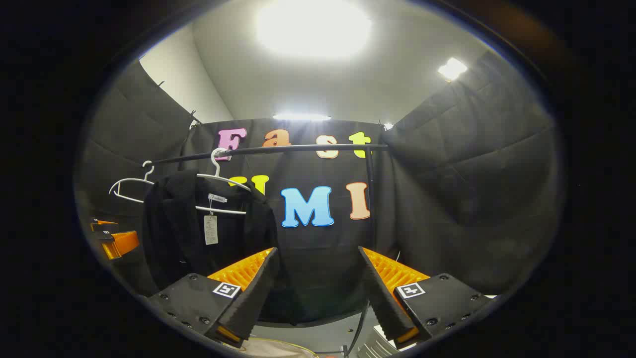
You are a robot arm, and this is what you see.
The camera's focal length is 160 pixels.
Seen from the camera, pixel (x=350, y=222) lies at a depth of 102.7 centimetres.
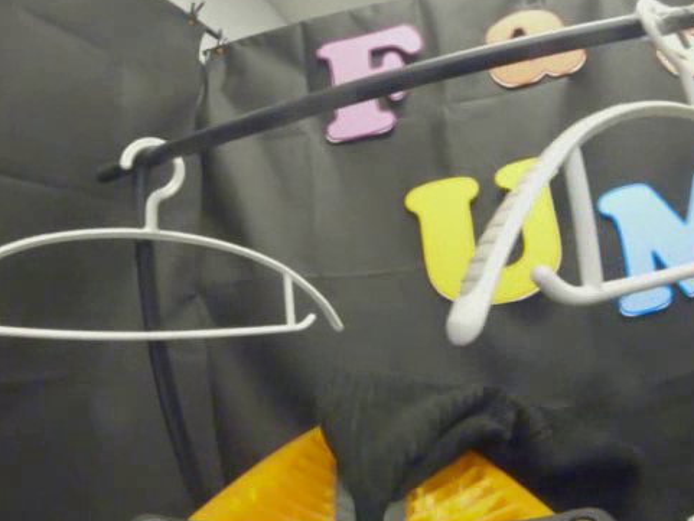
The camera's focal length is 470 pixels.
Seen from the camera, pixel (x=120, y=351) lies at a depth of 87.4 centimetres.
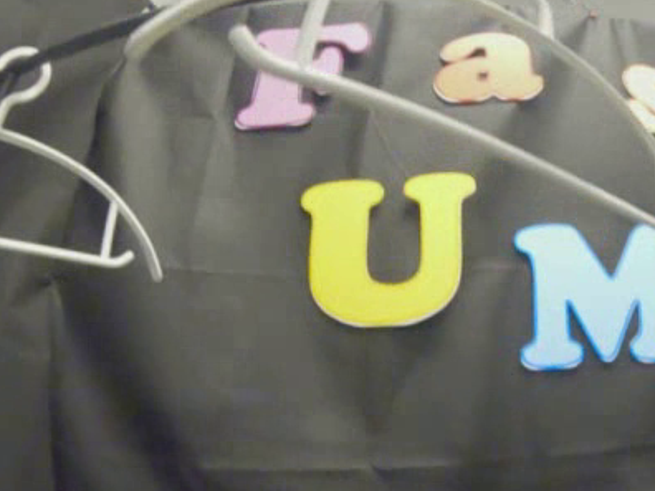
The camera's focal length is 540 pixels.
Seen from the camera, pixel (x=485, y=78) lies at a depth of 112.7 centimetres.
